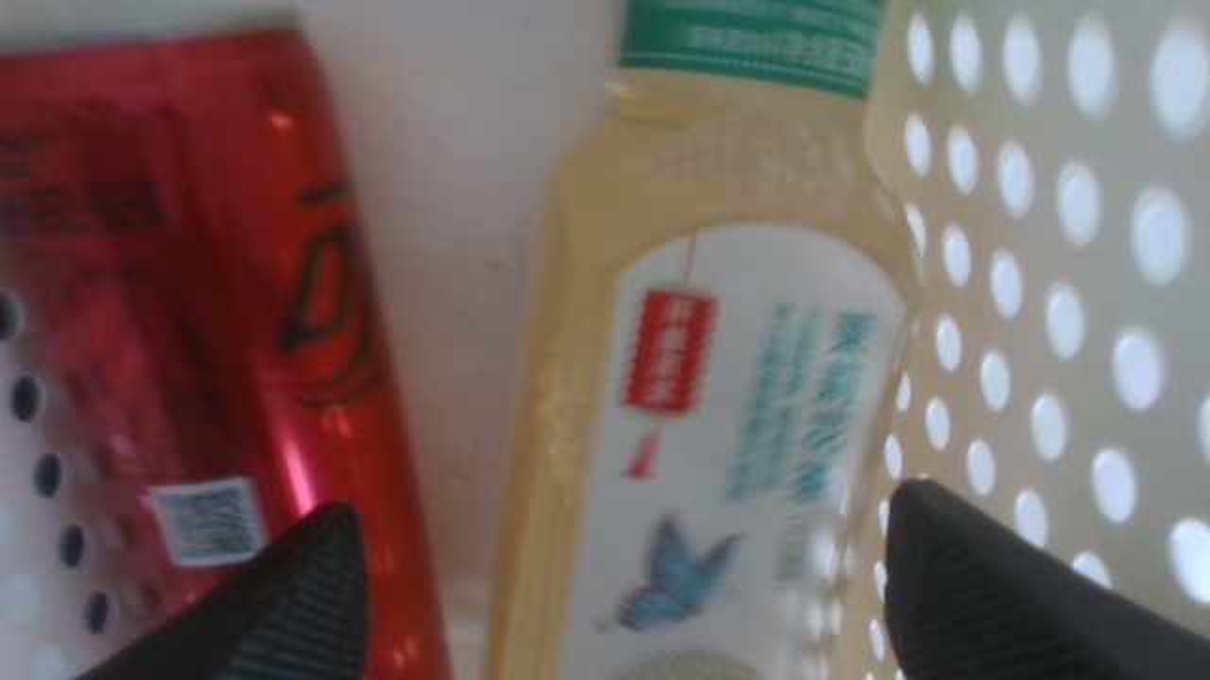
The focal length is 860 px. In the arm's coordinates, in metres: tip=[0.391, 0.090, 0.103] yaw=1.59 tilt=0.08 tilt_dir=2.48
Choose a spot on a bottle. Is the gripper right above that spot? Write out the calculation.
Bottle: pixel (725, 286)
Where the gripper would land: (615, 441)
Gap right in the picture ≈ 0.020 m
Gap up in the picture ≈ 0.030 m
Picture right, in the arm's axes = (cos(yaw), sin(yaw)) = (cos(1.59), sin(1.59)) = (-0.019, 1.000)
Picture up, in the arm's axes = (-sin(yaw), cos(yaw)) = (-1.000, -0.019)
Move = gap right · picture right + gap up · picture up = 0.020 · (-0.019, 1.000) + 0.030 · (-1.000, -0.019) = (-0.030, 0.019) m
Target = tip + move = (0.391, 0.090) + (-0.030, 0.019) = (0.361, 0.109) m
Distance to move = √((-0.030)² + 0.019²) = 0.036 m
Lined up (within 0.02 m)? 0.036 ≥ 0.02, so no
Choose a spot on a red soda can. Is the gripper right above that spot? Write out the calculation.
Red soda can: pixel (186, 271)
Where the gripper would land: (615, 441)
Gap right in the picture ≈ -0.079 m
Gap up in the picture ≈ 0.033 m
Picture right, in the arm's axes = (cos(yaw), sin(yaw)) = (cos(1.59), sin(1.59)) = (-0.019, 1.000)
Picture up, in the arm's axes = (-sin(yaw), cos(yaw)) = (-1.000, -0.019)
Move = gap right · picture right + gap up · picture up = -0.079 · (-0.019, 1.000) + 0.033 · (-1.000, -0.019) = (-0.031, -0.080) m
Target = tip + move = (0.391, 0.090) + (-0.031, -0.080) = (0.360, 0.010) m
Distance to move = √((-0.031)² + (-0.080)²) = 0.086 m
Lined up (within 0.02 m)? 0.086 ≥ 0.02, so no
